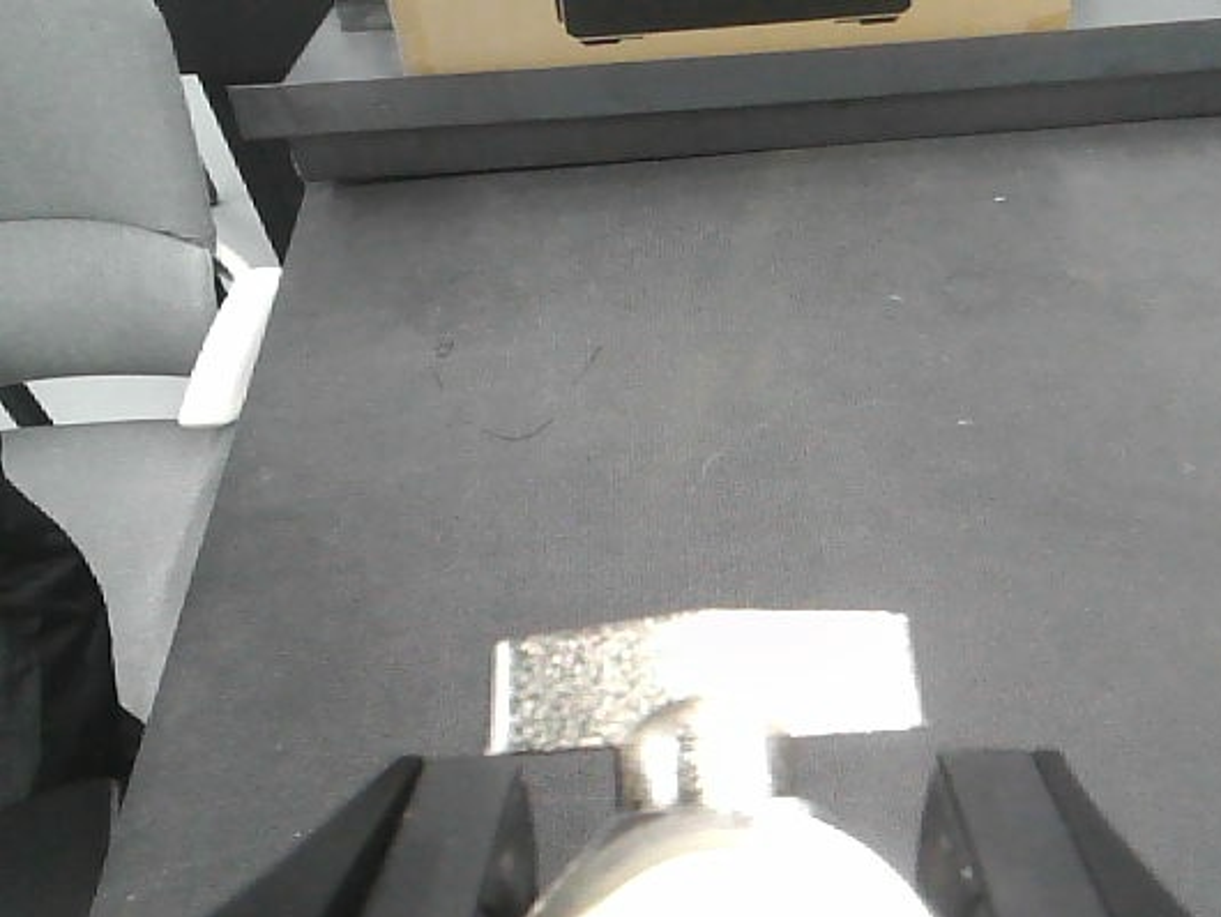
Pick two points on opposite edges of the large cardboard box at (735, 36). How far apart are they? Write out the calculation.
Real size ~ 39.7 cm
Opposite edges: (399, 36), (964, 36)
Apparent size = 964 - 399 = 565 px
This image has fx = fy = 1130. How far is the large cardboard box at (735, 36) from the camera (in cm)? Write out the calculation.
Distance = focal length * real size / apparent size = 1130 * 39.7 / 565 = 79.4 cm
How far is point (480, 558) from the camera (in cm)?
62.0
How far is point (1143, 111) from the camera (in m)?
0.837
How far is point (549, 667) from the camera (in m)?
0.145
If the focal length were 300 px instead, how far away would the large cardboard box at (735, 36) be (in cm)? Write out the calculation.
Distance = focal length * real size / apparent size = 300 * 39.7 / 565 = 21.1 cm
